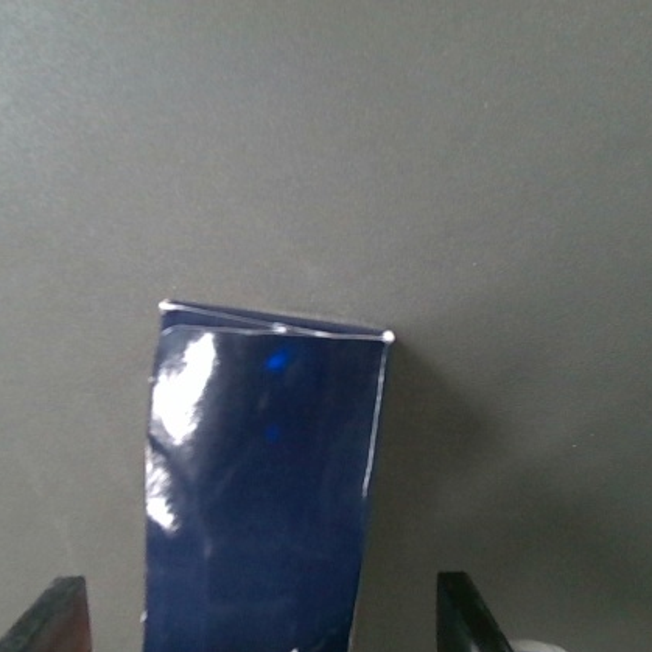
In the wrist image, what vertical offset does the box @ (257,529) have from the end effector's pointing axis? Up by 2.5 cm
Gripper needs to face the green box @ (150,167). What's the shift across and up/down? Not found
